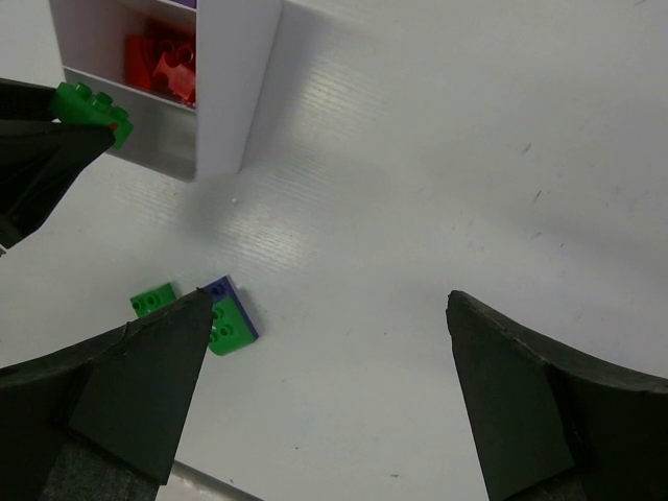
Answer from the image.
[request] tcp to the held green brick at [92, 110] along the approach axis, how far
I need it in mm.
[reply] Something like 133 millimetres.
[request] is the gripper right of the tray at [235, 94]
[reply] Yes.
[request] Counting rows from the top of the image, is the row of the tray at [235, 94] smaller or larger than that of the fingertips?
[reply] The row number is smaller for the tray at [235, 94].
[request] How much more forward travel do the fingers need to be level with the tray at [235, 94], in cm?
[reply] 17.8 centimetres in the pointing direction.
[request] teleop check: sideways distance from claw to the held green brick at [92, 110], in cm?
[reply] About 14.3 centimetres left, I think.
